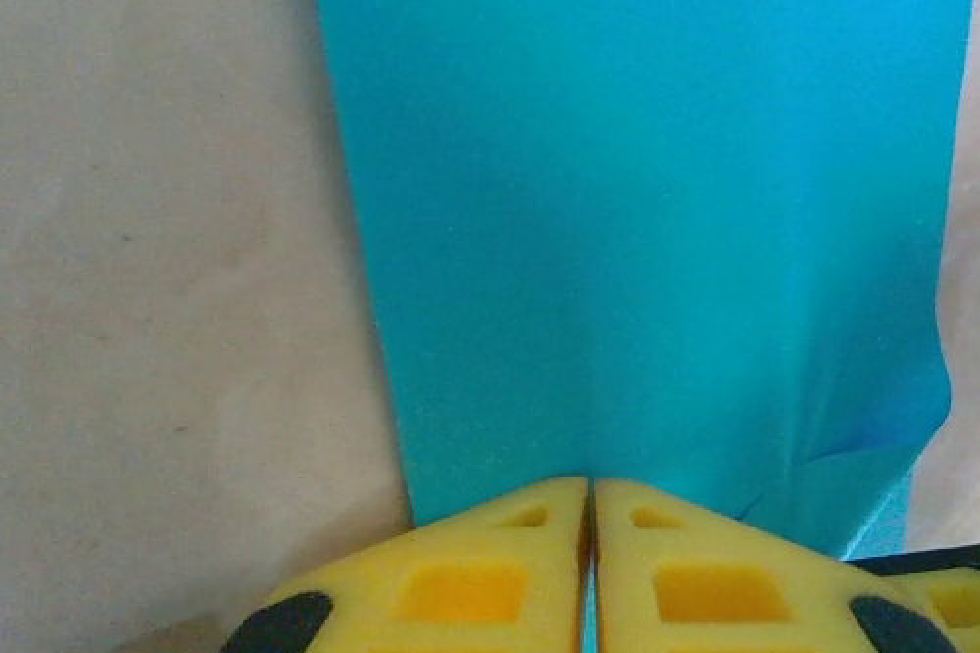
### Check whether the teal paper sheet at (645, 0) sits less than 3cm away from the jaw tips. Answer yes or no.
no

